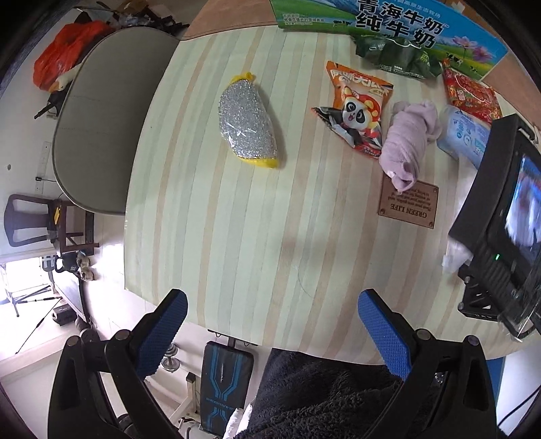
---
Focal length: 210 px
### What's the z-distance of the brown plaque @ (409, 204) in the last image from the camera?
about 18.2cm

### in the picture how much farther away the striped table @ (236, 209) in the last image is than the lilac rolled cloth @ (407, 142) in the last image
about 8.0cm

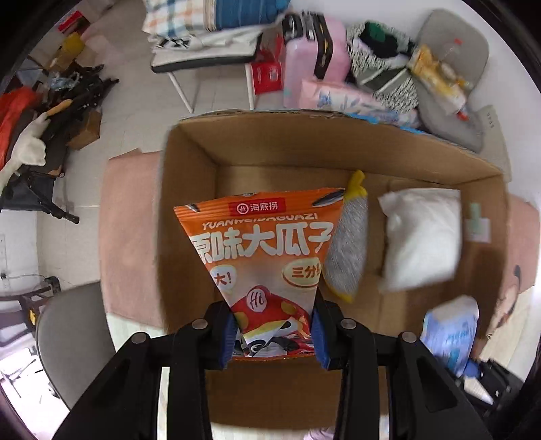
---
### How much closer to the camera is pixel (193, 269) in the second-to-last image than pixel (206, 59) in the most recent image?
28.3cm

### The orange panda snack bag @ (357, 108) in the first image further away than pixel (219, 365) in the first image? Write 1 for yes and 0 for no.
0

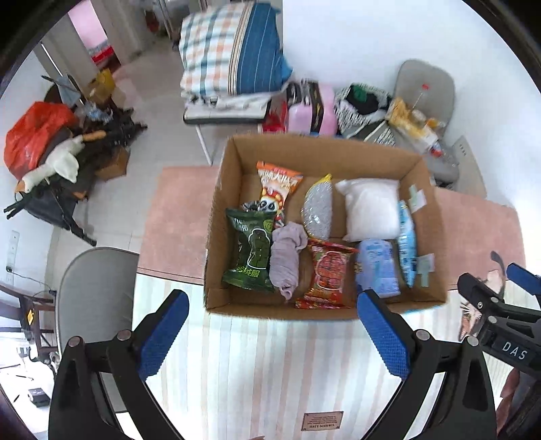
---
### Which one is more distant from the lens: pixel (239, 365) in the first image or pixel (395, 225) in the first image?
pixel (239, 365) in the first image

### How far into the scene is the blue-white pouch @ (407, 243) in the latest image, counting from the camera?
about 29.9cm

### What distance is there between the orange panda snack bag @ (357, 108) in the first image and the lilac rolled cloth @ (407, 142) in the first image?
about 5.6cm

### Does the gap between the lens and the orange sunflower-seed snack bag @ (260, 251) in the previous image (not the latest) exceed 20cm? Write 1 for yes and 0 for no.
0

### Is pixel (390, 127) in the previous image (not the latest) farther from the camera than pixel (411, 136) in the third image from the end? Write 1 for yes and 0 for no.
0

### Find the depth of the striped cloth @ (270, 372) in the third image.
about 28.6cm

